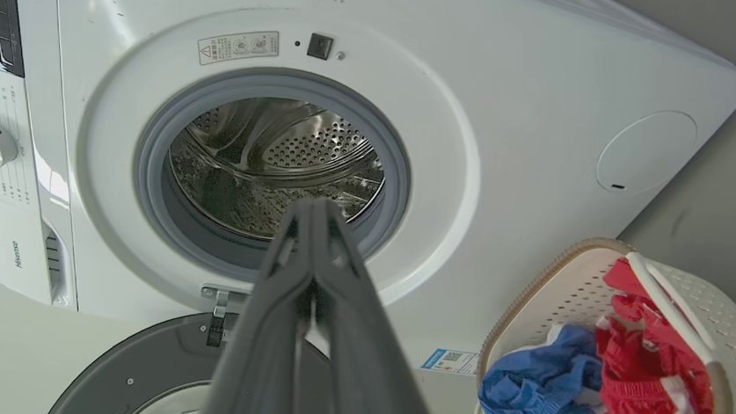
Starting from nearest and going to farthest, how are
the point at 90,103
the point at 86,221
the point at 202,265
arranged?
the point at 90,103, the point at 86,221, the point at 202,265

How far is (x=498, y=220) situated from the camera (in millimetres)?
573

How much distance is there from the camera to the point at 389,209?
1.855 feet

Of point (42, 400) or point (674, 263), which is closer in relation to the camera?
point (674, 263)

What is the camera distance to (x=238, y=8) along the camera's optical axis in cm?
36.4

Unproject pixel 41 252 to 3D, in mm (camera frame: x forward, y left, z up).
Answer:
(533, 441, -63)

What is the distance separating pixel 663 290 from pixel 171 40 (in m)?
0.504

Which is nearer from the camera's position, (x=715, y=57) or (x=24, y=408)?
(x=715, y=57)

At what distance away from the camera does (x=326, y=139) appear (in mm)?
929

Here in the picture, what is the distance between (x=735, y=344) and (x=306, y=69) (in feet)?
1.477

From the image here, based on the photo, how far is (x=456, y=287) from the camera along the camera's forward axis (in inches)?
25.90

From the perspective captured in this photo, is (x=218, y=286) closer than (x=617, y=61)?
No

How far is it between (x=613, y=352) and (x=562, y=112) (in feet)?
0.870

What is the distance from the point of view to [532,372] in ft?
1.846

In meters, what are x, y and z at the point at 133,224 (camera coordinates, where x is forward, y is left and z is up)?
(0.542, 0.312, -0.024)

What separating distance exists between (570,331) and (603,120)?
271 mm

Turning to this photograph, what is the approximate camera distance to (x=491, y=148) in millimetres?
497

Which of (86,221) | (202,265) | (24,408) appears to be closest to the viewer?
(86,221)

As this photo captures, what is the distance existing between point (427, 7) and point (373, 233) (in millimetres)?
300

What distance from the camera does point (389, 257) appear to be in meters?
0.625

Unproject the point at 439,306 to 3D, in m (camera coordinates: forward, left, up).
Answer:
(0.684, -0.104, -0.149)

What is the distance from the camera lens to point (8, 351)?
1.184 m

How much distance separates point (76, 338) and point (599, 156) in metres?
1.457
